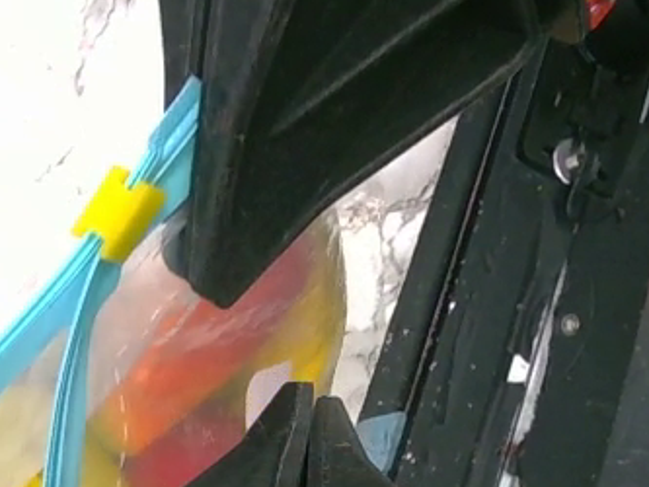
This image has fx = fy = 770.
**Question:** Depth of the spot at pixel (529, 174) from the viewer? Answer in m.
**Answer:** 0.458 meters

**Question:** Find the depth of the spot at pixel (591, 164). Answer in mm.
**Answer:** 461 millimeters

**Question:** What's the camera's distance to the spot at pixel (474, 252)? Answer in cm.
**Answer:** 44.4 centimeters

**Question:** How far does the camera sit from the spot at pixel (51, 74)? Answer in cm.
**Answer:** 39.5 centimeters

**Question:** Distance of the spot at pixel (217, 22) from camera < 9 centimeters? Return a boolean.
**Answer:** False

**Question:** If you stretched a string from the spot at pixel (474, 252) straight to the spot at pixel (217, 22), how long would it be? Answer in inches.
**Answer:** 13.5 inches

